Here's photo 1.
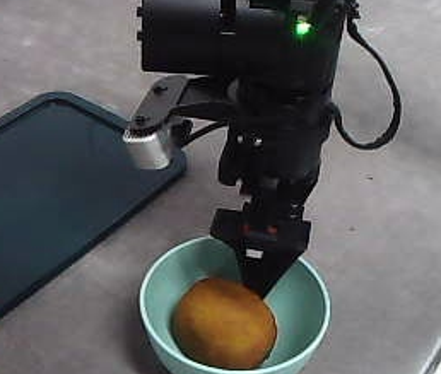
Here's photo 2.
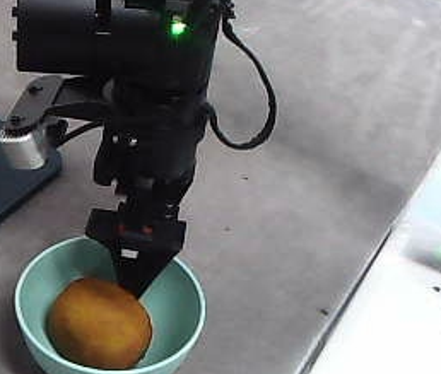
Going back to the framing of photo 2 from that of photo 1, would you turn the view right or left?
right
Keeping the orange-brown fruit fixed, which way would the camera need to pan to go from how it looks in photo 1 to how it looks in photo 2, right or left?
right
